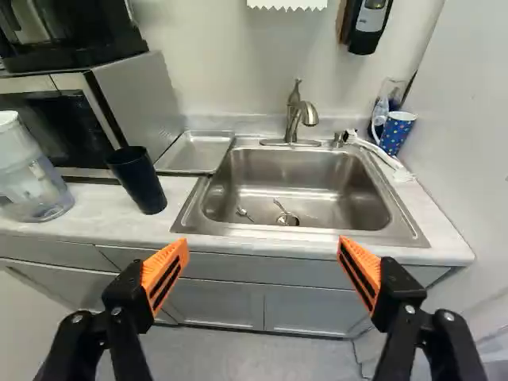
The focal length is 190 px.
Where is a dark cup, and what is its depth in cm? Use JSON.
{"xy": [140, 181], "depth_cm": 41.5}
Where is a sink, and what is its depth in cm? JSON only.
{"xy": [334, 187], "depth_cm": 77.7}
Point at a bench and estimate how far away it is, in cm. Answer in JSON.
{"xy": [103, 217], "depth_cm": 48.5}
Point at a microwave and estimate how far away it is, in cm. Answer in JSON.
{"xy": [140, 100], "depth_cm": 51.4}
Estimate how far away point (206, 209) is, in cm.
52.7
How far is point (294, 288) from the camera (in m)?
0.535
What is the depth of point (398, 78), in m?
0.640
